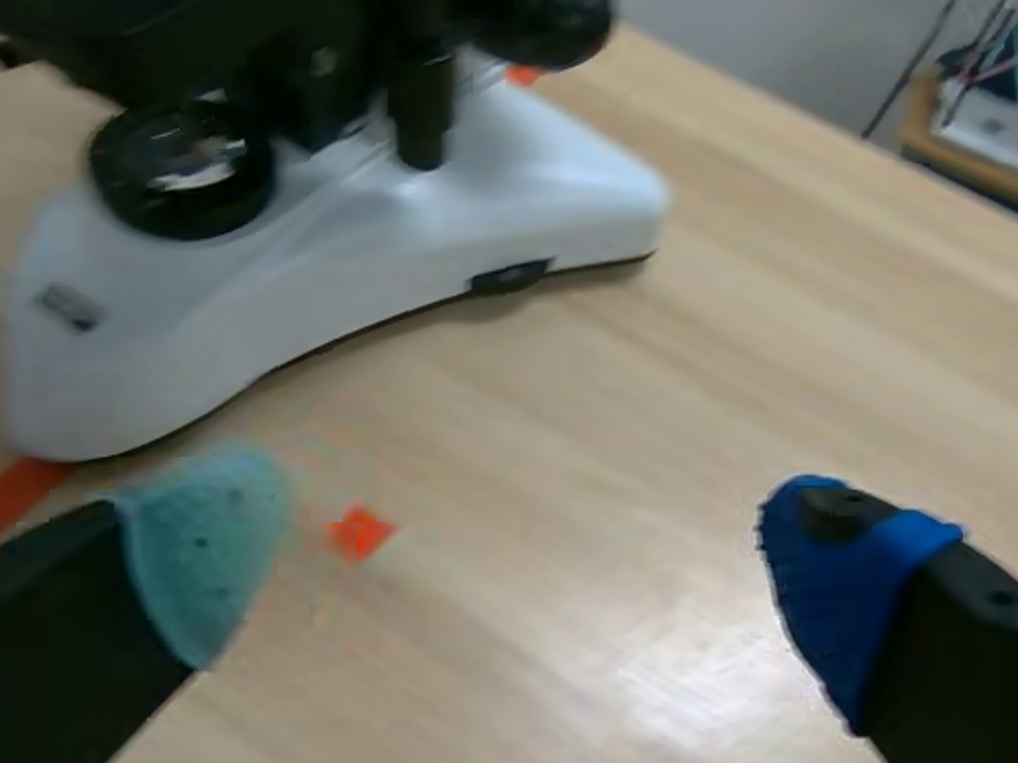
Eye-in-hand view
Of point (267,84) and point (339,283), point (267,84) is higher.
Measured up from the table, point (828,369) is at 0.000 metres.
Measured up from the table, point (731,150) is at 0.000 metres.
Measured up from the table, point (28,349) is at 0.048 metres.
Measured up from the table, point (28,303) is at 0.054 metres.
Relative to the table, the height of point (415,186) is 0.065 metres.
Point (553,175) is 0.053 metres above the table.
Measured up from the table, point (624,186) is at 0.045 metres.
